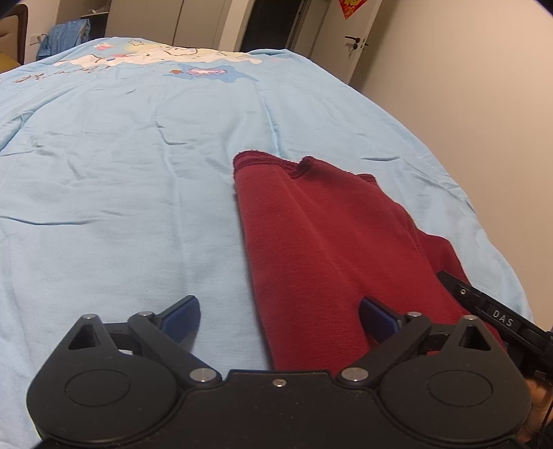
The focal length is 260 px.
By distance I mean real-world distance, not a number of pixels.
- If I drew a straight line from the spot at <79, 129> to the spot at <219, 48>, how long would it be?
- About 103.3 inches, straight-line.
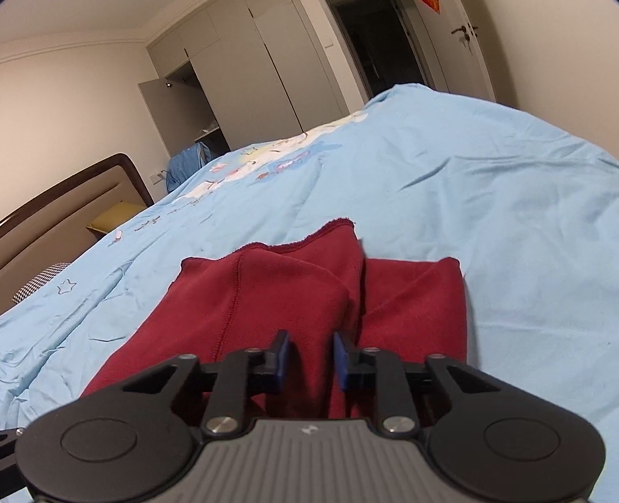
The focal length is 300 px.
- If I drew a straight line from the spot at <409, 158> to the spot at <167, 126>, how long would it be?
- About 125.8 inches, straight-line.
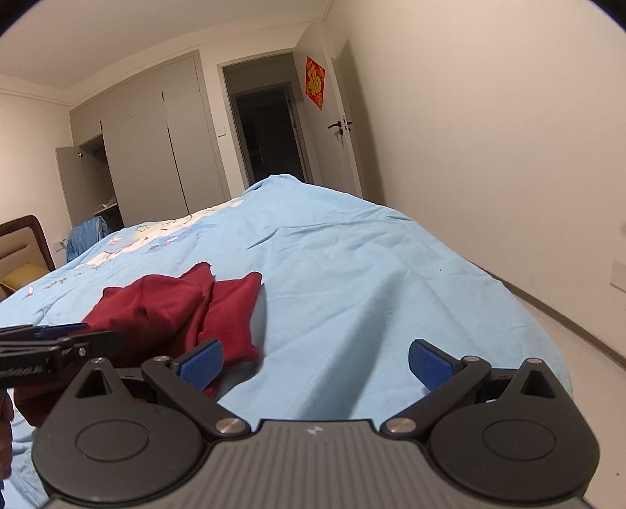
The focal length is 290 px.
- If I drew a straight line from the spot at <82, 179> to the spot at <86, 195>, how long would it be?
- About 8.4 inches, straight-line.
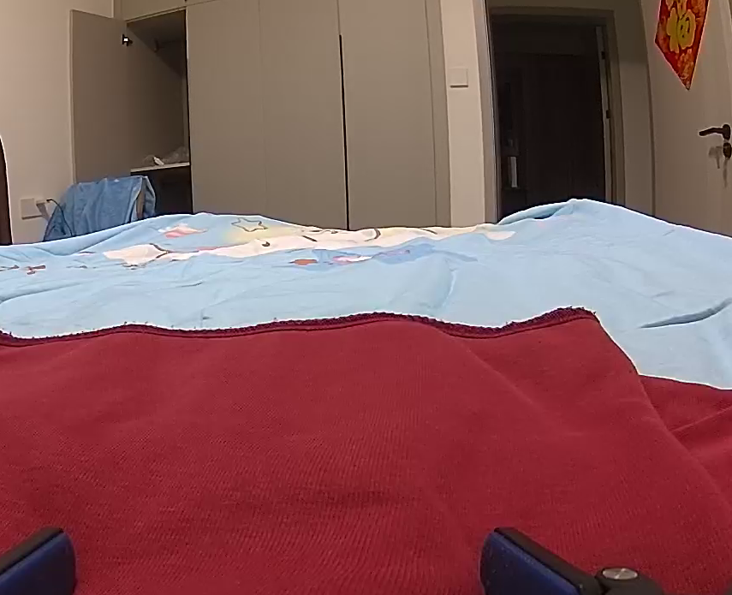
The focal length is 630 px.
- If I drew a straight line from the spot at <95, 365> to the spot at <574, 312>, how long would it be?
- About 9.4 inches, straight-line.
